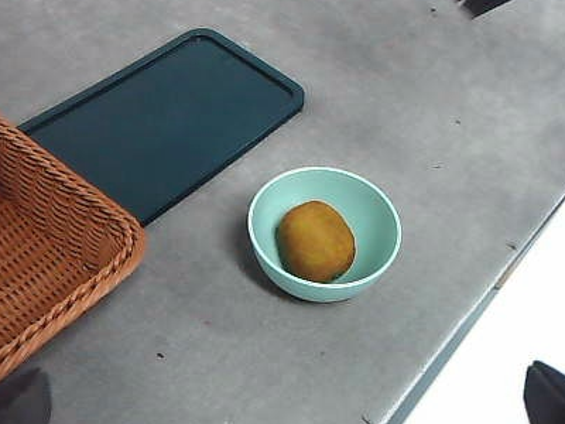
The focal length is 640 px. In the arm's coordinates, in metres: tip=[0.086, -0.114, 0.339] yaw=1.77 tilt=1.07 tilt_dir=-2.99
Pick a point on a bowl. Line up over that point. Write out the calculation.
Bowl: pixel (369, 212)
Where the gripper would land: below the image
Gap right in the image ~ 0.084 m
Gap up in the image ~ 0.297 m
Image right, in the arm's axes = (cos(yaw), sin(yaw)) = (cos(1.77), sin(1.77)) = (-0.198, 0.980)
Image up, in the arm's axes = (-sin(yaw), cos(yaw)) = (-0.980, -0.198)
Move = gap right * image right + gap up * image up = 0.084 * (-0.198, 0.980) + 0.297 * (-0.980, -0.198) = (-0.308, 0.024) m
New position = tip + move = (0.086, -0.114) + (-0.308, 0.024) = (-0.222, -0.090) m
Distance to move = sqrt((-0.308)**2 + 0.024**2) = 0.309 m
Lined up before the move (within 0.02 m)? 0.309 >= 0.02, so no
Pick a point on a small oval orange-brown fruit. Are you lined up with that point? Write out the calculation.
Small oval orange-brown fruit: pixel (315, 240)
Where the gripper would land: below the image
Gap right in the image ~ 0.039 m
Gap up in the image ~ 0.262 m
Image right, in the arm's axes = (cos(yaw), sin(yaw)) = (cos(1.77), sin(1.77)) = (-0.198, 0.980)
Image up, in the arm's axes = (-sin(yaw), cos(yaw)) = (-0.980, -0.198)
Move = gap right * image right + gap up * image up = 0.039 * (-0.198, 0.980) + 0.262 * (-0.980, -0.198) = (-0.264, -0.014) m
New position = tip + move = (0.086, -0.114) + (-0.264, -0.014) = (-0.178, -0.128) m
Distance to move = sqrt((-0.264)**2 + (-0.014)**2) = 0.264 m
Lined up (within 0.02 m)? 0.264 >= 0.02, so no
